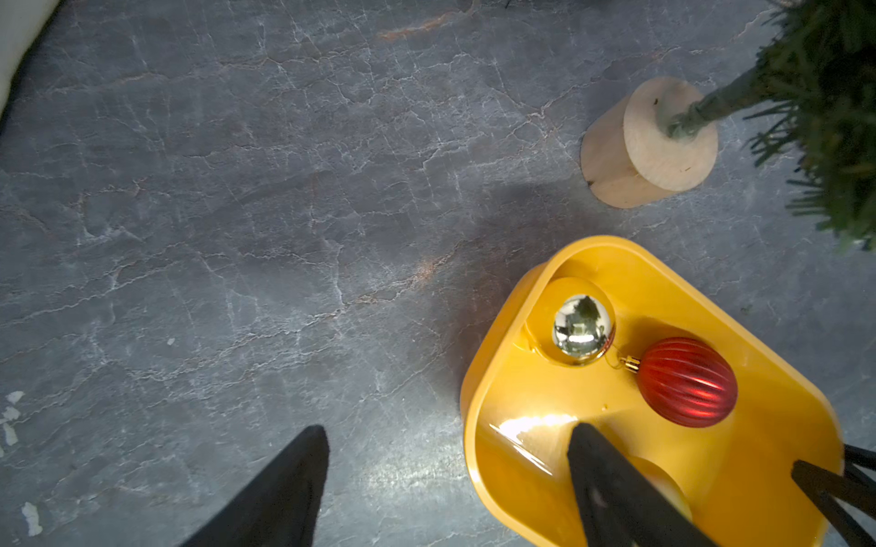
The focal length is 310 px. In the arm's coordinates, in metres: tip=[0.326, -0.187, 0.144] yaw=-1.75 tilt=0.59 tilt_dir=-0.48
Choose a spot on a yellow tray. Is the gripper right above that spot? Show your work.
Yellow tray: pixel (527, 397)
Going straight down, the gripper lands at: (407, 361)
Error right in the picture ≈ 0.089 m
Error up in the picture ≈ -0.028 m
Picture right, in the arm's axes = (cos(yaw), sin(yaw)) = (cos(-1.75), sin(-1.75)) = (-0.178, -0.984)
Picture up, in the arm's axes = (-sin(yaw), cos(yaw)) = (0.984, -0.178)
Move = error right · picture right + error up · picture up = 0.089 · (-0.178, -0.984) + (-0.028) · (0.984, -0.178) = (-0.043, -0.083) m
New position = tip + move = (0.326, -0.187) + (-0.043, -0.083) = (0.283, -0.270) m
Length of the move = √((-0.043)² + (-0.083)²) = 0.093 m
Lined up (within 0.02 m)? 0.093 ≥ 0.02, so no
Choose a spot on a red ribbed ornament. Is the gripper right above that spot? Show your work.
Red ribbed ornament: pixel (685, 379)
Going straight down, the gripper lands at: (407, 361)
Error right in the picture ≈ 0.170 m
Error up in the picture ≈ -0.006 m
Picture right, in the arm's axes = (cos(yaw), sin(yaw)) = (cos(-1.75), sin(-1.75)) = (-0.178, -0.984)
Picture up, in the arm's axes = (-sin(yaw), cos(yaw)) = (0.984, -0.178)
Move = error right · picture right + error up · picture up = 0.170 · (-0.178, -0.984) + (-0.006) · (0.984, -0.178) = (-0.036, -0.166) m
New position = tip + move = (0.326, -0.187) + (-0.036, -0.166) = (0.290, -0.353) m
Length of the move = √((-0.036)² + (-0.166)²) = 0.170 m
Lined up (within 0.02 m)? 0.170 ≥ 0.02, so no
